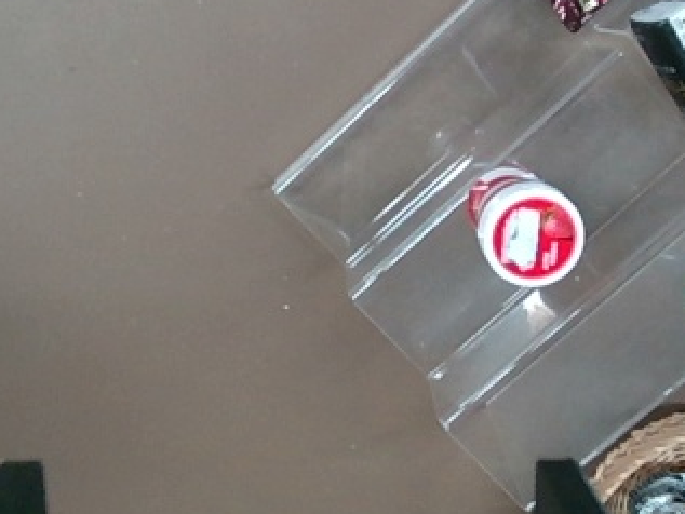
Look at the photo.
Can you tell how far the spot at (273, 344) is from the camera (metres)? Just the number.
0.645
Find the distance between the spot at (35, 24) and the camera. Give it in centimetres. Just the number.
58.8
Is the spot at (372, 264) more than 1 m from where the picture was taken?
no
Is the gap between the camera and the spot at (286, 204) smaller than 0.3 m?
no
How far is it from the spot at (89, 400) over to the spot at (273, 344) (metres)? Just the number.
0.146
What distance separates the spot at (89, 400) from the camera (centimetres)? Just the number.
66.1
